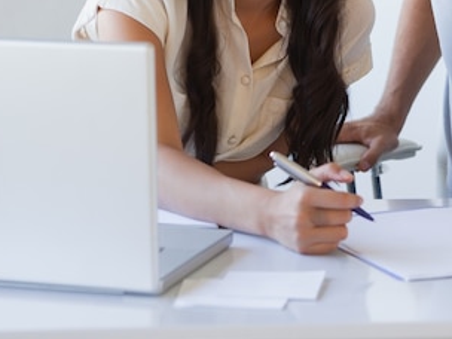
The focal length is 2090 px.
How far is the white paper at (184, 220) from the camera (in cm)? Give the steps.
Opposite edges: (157, 217), (216, 224)
Actual size ≈ 6.2 cm
Size in pixels = √((216 − 157)² + (224 − 217)²) = 59 px
Depth = focal length × actual size ÷ size in pixels = 2090 × 6.2 ÷ 59 = 219.6 cm
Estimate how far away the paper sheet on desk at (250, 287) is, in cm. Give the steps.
Opposite edges: (179, 291), (322, 289)
Actual size ≈ 13.3 cm
Size in pixels = √((322 − 179)² + (291 − 289)²) = 143 px
Depth = focal length × actual size ÷ size in pixels = 2090 × 13.3 ÷ 143 = 194.4 cm
